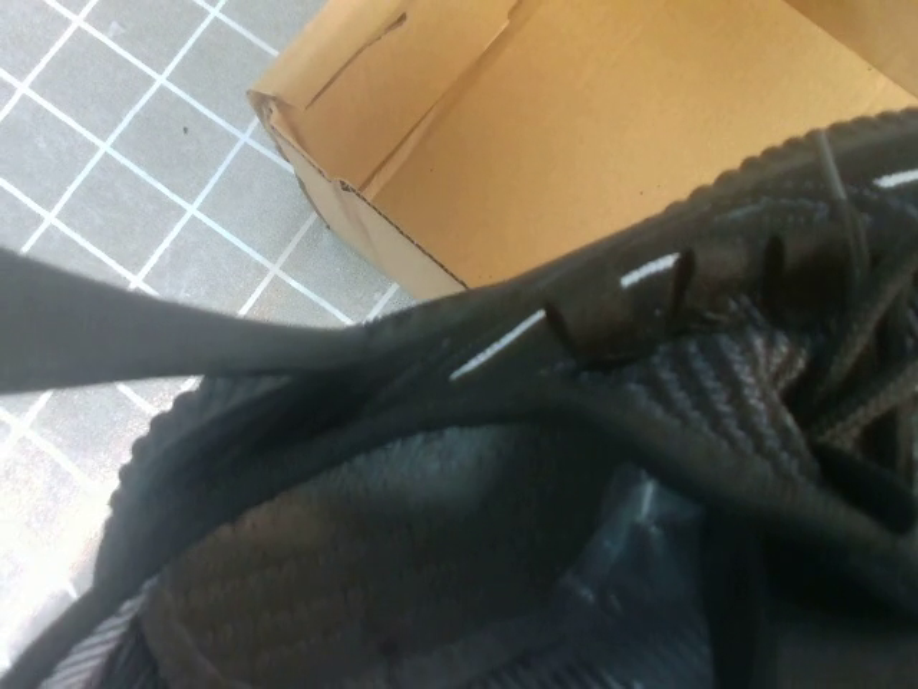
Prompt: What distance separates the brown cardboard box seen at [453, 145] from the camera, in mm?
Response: About 363 millimeters.

